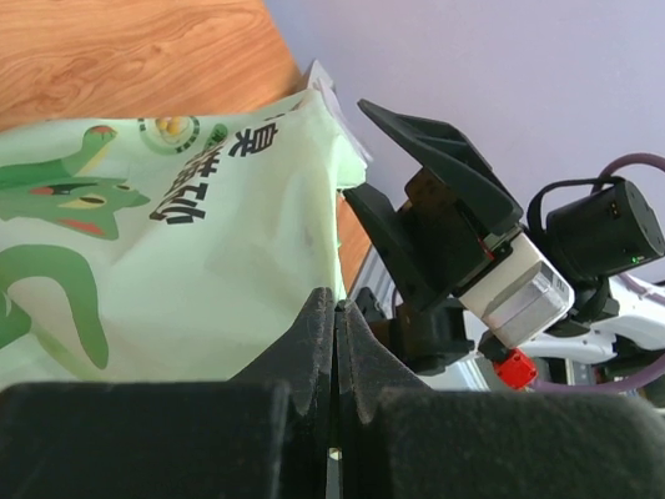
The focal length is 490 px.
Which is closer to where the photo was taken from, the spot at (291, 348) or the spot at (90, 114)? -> That's the spot at (291, 348).
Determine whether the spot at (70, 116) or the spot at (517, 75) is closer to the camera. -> I'd say the spot at (70, 116).
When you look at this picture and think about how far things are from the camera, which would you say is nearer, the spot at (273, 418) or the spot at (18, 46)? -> The spot at (273, 418), it seems.
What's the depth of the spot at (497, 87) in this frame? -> It's about 69.3 centimetres away.
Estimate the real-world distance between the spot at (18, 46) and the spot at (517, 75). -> Just about 59.4 centimetres.
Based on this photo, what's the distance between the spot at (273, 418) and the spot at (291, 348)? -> Around 6.1 centimetres, point to point.
